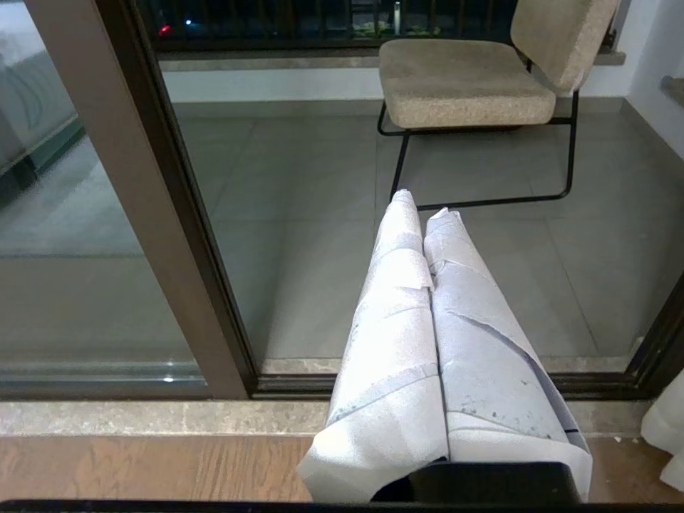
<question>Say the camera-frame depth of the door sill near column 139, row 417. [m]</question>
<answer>Looks like 1.087 m.</answer>
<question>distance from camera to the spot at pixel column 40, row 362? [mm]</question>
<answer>1170 mm, roughly.</answer>
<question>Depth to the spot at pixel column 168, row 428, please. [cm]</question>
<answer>About 106.6 cm from the camera.</answer>
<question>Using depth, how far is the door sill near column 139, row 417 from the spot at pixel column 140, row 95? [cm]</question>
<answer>roughly 76.2 cm</answer>
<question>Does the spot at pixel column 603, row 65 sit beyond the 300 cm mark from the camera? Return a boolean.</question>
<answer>false</answer>
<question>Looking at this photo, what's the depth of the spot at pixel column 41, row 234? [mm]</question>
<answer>Looks like 1626 mm.</answer>
